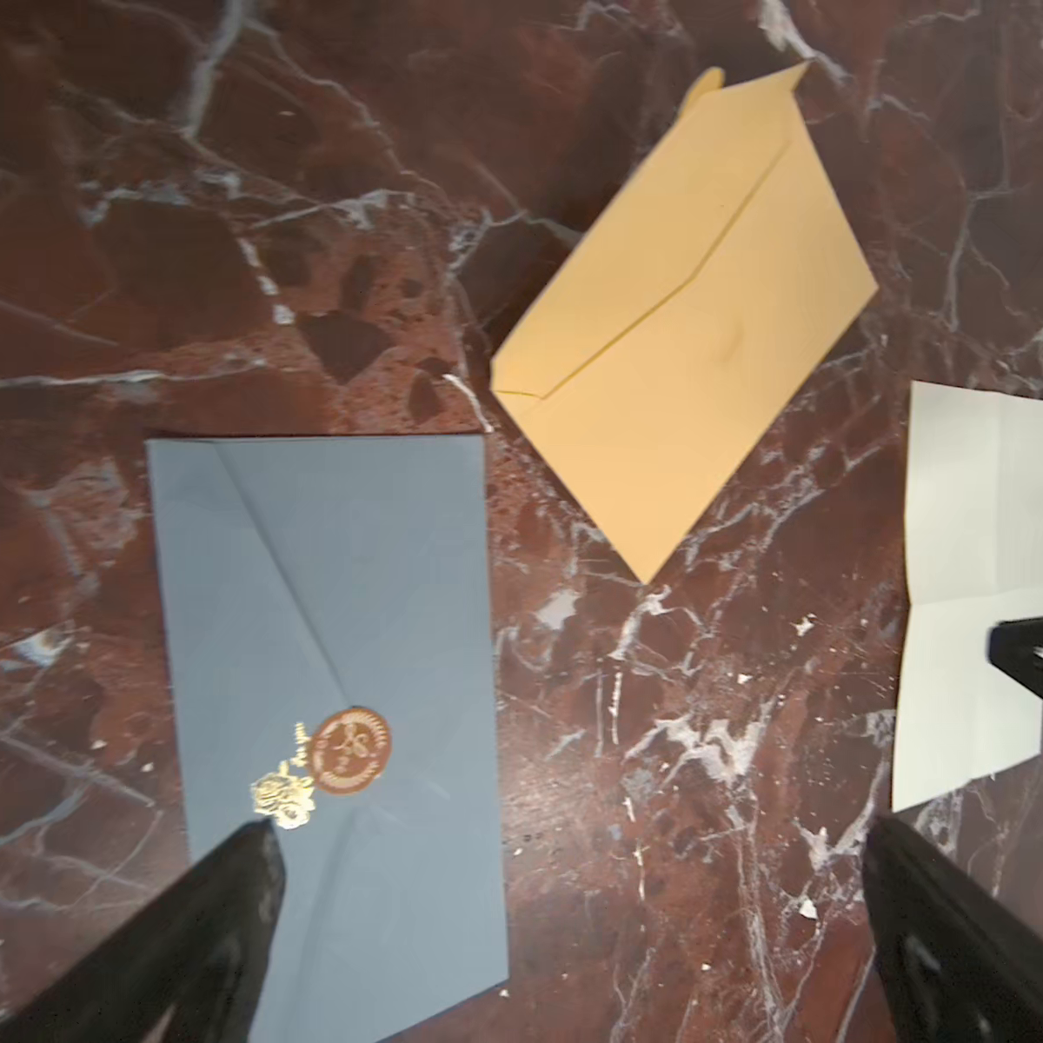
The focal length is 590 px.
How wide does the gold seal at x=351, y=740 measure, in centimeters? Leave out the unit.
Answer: 2.8
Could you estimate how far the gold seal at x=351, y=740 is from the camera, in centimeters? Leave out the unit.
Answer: 21.7
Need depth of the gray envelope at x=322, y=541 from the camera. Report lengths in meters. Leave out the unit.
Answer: 0.209
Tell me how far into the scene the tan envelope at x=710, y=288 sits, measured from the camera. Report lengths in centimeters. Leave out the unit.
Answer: 28.5
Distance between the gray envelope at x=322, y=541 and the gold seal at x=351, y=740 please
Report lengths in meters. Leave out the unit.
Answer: 0.070
